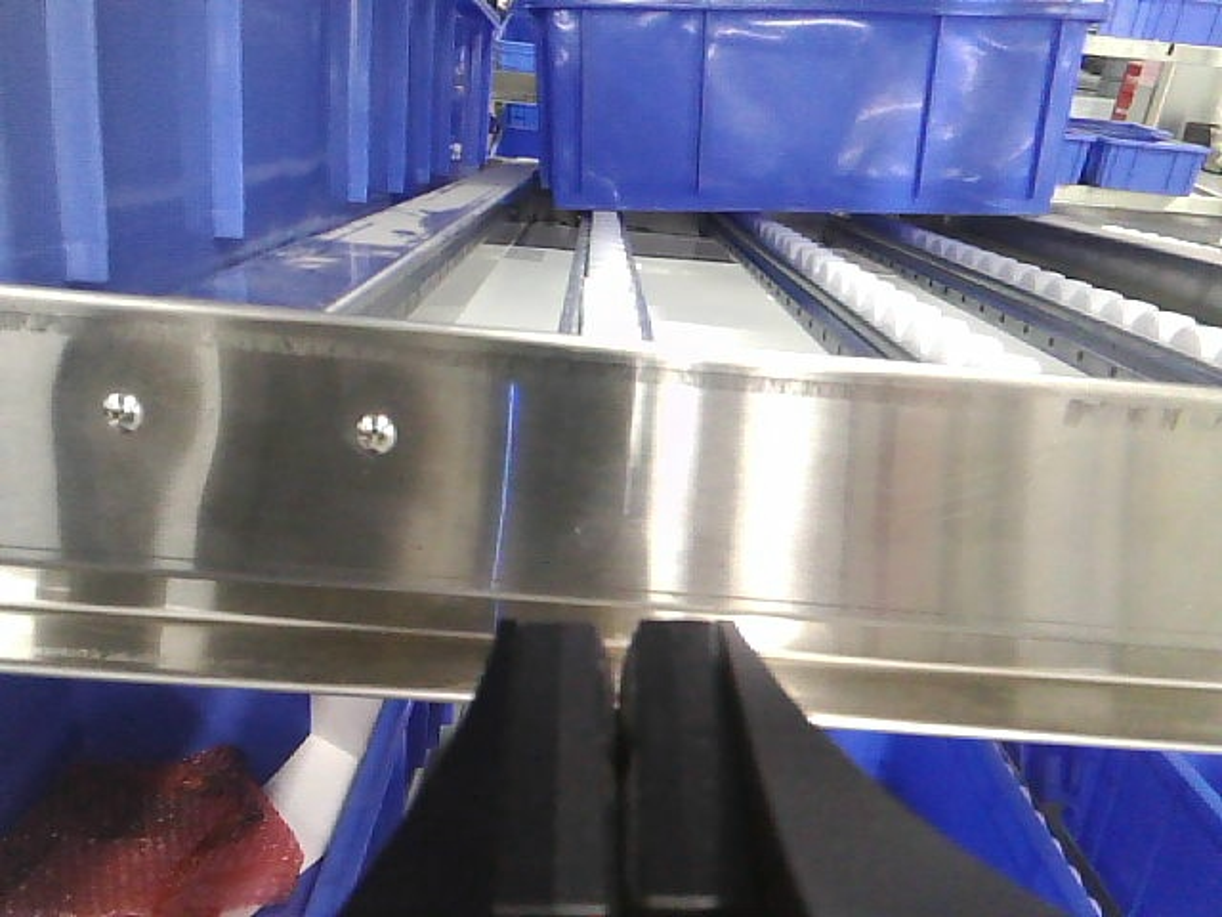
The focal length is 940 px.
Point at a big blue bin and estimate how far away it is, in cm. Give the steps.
Location: (867, 106)
Endpoints: (543, 106), (1068, 106)
Apparent span = 1068 − 543 = 525 px
True span ≈ 44.2 cm
Depth = focal length × true span / apparent span = 940 × 44.2 / 525 = 79.1 cm
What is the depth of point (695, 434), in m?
0.217
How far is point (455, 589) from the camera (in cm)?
22.8
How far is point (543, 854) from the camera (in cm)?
7.1
